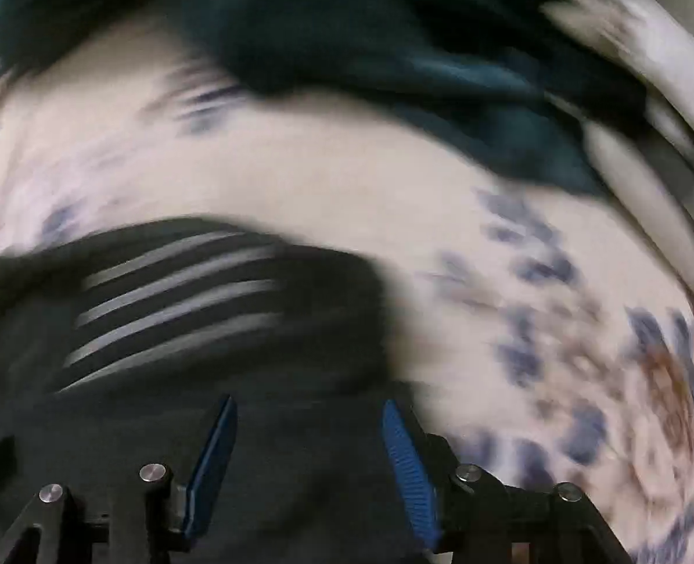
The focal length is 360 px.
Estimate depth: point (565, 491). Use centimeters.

6

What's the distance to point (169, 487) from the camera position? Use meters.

0.06

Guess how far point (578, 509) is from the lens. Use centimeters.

6

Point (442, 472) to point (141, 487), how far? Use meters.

0.07

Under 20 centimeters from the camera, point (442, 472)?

yes

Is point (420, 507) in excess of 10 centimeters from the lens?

no

